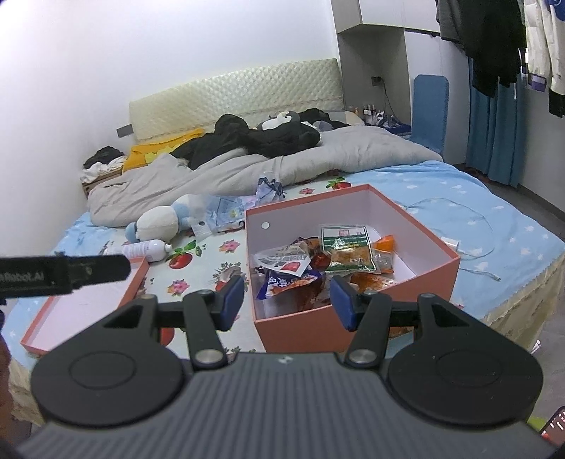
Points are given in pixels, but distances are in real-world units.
How far does pixel <397, 177> sit from pixel <204, 198>? Round it.
26 inches
When you look at this picture and think about how far things are from the camera, which would you say is nearer, pixel <397, 177> or pixel <463, 108>?
pixel <397, 177>
For this image, determine the depth of pixel <204, 198>. Round it.
30 inches
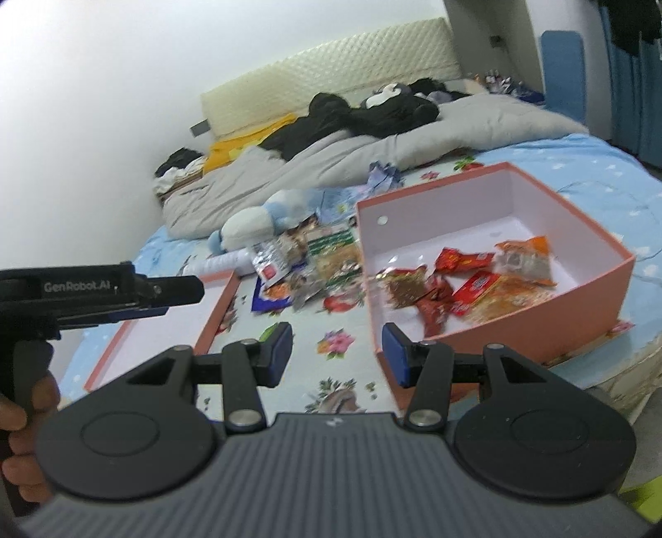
How far does pixel <492, 23> sit from pixel <296, 150>? Round it.
72 inches
When you look at this picture and think about how far things are from the camera, which would you say is nearer, pixel <240, 66> or pixel <161, 375>?
pixel <161, 375>
For this image, determine the depth of pixel <296, 150>. Round it.
43 inches
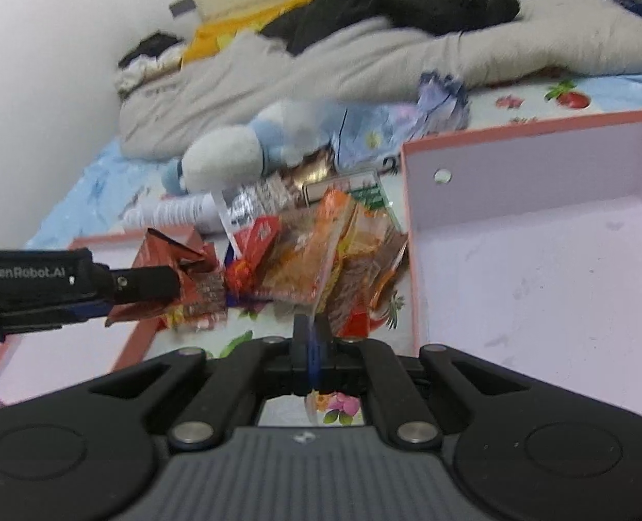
How far does pixel <489, 168> sit from pixel <210, 179>? Round it.
15 inches
When you look at this picture and think about how far things are from the camera, which would you say is nearer, pixel <489, 168> or pixel <43, 205>?
pixel <489, 168>
For this image, determine the depth of pixel <579, 13>. Round it.
24 inches
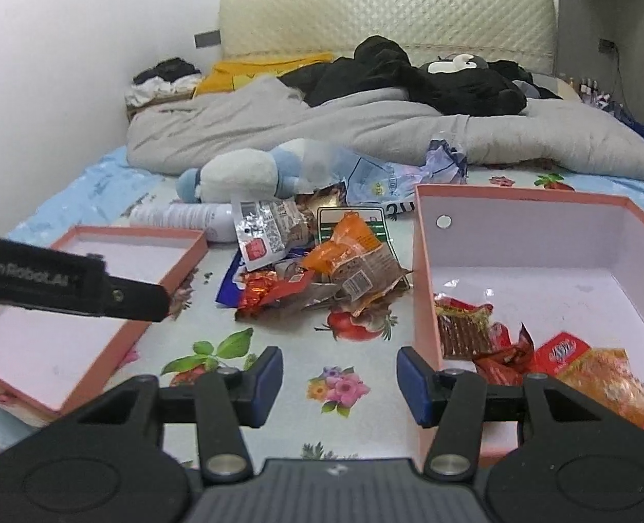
How far does pixel <168, 141> sit from pixel <221, 19>? Round it.
52 inches
When you look at this picture and think about how far things are from the camera, which would you say is nearer, pixel <309, 201> or pixel <221, 19>?
pixel <309, 201>
For this image, determine the depth of pixel <431, 409>. Round it.
4 inches
